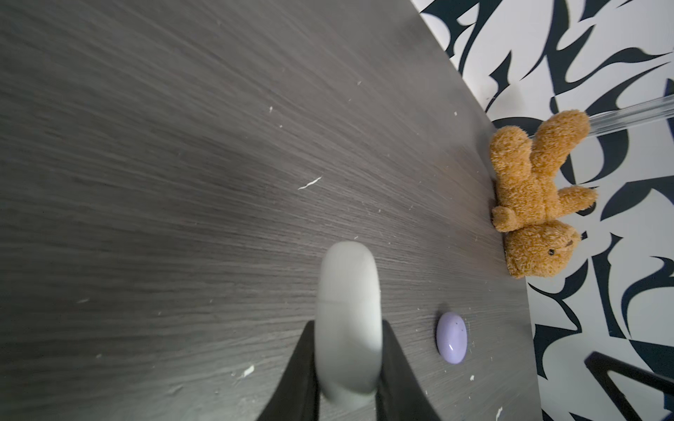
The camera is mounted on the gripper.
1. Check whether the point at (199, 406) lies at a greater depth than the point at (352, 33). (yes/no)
no
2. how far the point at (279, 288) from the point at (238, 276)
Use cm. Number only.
2.7
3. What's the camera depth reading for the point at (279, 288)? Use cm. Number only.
15.1
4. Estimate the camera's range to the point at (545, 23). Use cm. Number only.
42.2
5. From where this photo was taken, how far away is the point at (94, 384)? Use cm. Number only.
9.4
